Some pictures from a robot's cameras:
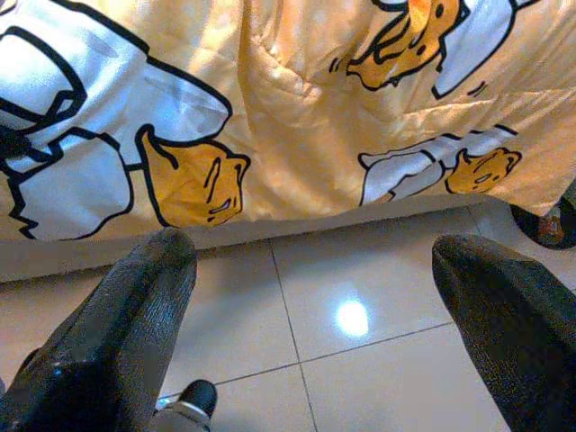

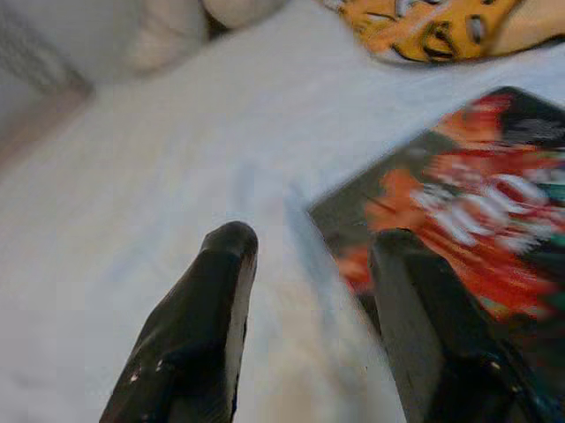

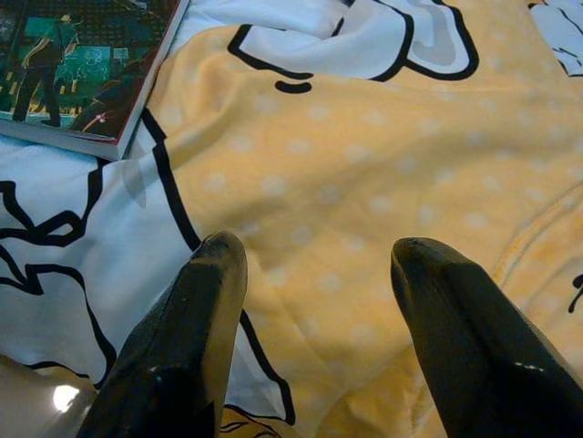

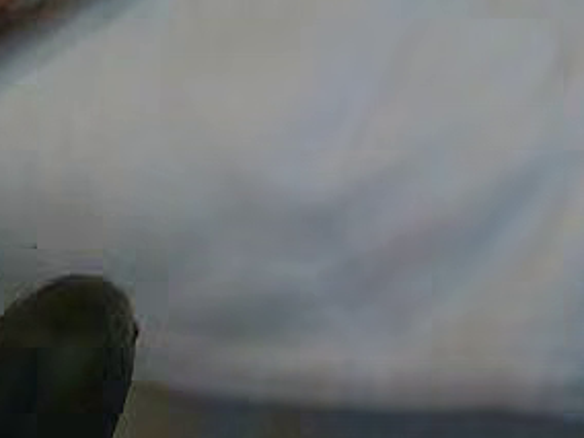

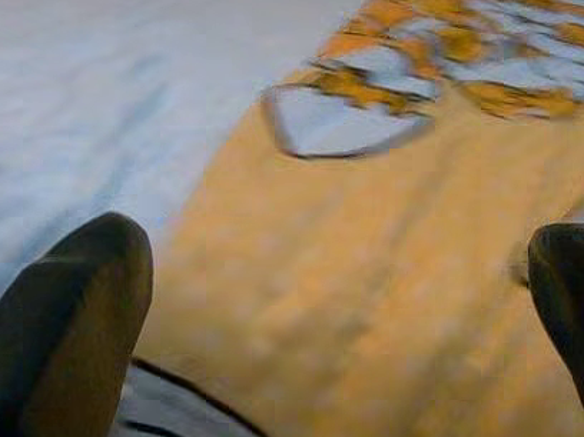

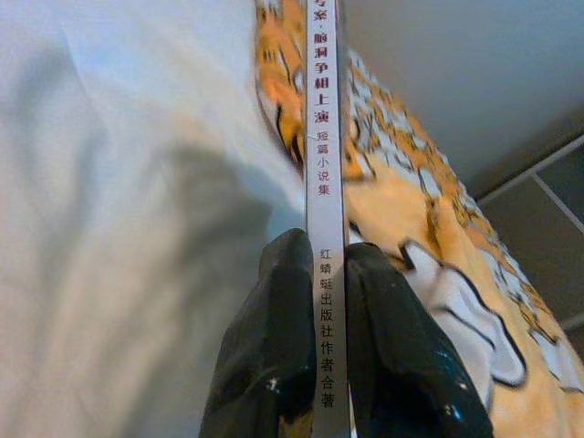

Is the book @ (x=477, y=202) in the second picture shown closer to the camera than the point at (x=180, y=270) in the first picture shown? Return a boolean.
false
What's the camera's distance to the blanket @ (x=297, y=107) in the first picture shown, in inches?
15.3
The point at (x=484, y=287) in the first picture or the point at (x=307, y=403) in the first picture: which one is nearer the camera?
point at (x=484, y=287) in the first picture
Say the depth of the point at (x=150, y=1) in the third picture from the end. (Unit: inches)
18.7
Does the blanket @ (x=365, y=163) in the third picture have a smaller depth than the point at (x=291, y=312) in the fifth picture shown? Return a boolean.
true
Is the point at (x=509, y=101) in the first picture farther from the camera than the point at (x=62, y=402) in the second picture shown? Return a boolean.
true
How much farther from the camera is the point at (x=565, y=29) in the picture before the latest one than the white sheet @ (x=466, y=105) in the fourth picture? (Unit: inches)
17.3
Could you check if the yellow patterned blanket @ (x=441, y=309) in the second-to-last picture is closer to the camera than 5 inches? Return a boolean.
false
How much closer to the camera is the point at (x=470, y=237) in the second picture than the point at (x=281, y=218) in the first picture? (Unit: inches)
14.8
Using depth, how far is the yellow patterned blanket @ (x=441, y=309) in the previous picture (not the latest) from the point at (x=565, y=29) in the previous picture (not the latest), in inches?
27.2
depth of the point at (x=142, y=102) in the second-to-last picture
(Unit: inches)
19.3
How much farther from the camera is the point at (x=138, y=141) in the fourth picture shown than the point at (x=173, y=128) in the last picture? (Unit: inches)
5.2
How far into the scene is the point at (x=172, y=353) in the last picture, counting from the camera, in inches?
6.2
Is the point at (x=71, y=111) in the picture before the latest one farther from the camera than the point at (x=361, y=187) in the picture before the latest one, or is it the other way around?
point at (x=71, y=111) in the picture before the latest one
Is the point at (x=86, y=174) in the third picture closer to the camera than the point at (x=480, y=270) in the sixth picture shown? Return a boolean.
true
